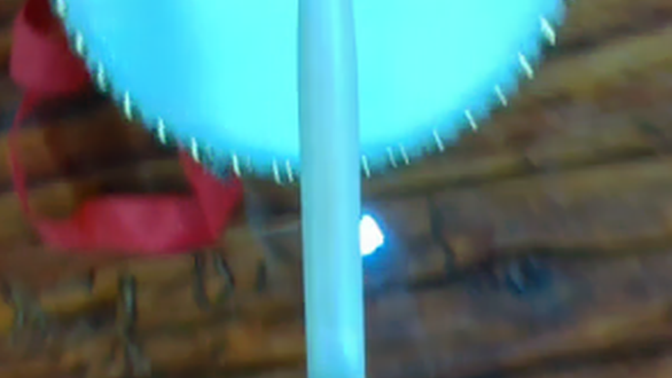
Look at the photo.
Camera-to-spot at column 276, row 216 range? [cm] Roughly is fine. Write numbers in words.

Forty-eight centimetres

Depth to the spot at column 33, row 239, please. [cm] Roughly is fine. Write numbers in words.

Forty-nine centimetres

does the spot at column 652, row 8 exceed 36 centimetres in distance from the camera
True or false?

True

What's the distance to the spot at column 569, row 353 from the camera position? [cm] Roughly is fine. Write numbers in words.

Forty-nine centimetres

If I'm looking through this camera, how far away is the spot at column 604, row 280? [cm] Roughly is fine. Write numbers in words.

Forty-nine centimetres

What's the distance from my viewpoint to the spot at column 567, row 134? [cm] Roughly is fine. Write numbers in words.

Forty-eight centimetres

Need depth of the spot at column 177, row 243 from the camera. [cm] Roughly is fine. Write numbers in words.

Forty-nine centimetres

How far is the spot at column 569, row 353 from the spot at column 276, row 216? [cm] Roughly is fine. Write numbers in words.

Fifteen centimetres

